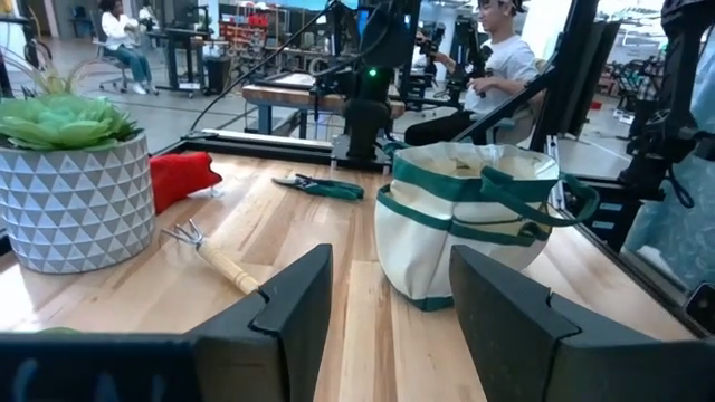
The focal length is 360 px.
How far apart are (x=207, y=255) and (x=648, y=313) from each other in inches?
19.54

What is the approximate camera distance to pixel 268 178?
0.670 metres

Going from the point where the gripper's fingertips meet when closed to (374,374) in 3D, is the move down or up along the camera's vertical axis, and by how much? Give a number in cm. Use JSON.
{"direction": "down", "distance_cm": 12.0}

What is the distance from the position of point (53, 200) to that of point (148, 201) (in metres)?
0.089

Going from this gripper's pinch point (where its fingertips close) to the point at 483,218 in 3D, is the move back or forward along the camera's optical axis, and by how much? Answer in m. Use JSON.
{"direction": "forward", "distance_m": 0.204}

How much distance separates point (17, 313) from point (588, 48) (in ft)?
2.945

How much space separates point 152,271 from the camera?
1.261 feet

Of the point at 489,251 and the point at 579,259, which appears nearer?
the point at 489,251

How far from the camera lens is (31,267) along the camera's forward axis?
36.1 centimetres

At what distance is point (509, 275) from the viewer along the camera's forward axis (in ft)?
0.270

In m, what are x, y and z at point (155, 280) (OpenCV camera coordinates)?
(-0.211, 0.079, 0.372)

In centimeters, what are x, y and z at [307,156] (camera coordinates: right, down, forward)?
(-11.2, -10.3, 77.8)

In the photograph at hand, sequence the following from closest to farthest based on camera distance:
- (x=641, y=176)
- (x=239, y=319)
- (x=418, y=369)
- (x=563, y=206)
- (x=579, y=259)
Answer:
(x=239, y=319)
(x=418, y=369)
(x=579, y=259)
(x=563, y=206)
(x=641, y=176)

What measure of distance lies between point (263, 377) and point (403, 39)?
0.479 metres

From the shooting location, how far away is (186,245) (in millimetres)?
438

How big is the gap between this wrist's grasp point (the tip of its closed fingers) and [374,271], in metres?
0.325

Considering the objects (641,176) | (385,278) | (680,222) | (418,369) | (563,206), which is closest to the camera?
(418,369)

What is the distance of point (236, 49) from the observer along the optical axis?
413.0cm

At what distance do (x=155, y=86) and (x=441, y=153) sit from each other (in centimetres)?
496.7

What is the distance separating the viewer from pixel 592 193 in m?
0.350

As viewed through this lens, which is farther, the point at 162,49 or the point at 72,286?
the point at 162,49

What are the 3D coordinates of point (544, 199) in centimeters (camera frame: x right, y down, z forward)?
(17.4, -0.5, 34.0)

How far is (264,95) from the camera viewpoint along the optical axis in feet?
5.617

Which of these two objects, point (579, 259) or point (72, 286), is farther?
point (579, 259)

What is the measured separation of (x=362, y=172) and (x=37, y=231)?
20.48 inches

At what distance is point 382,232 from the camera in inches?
14.58

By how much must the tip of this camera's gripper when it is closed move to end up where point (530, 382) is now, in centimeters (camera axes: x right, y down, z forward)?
(2.1, 1.4, -4.4)
